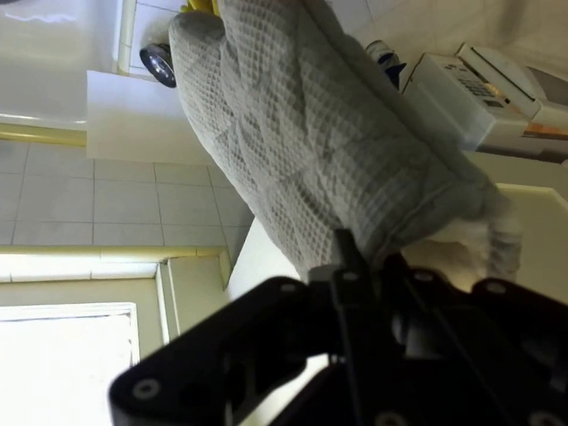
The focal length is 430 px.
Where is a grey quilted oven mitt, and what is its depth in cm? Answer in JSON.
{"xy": [289, 98], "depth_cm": 17.5}
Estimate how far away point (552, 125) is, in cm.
75.9
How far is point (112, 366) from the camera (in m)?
0.641
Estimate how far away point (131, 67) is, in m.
0.739
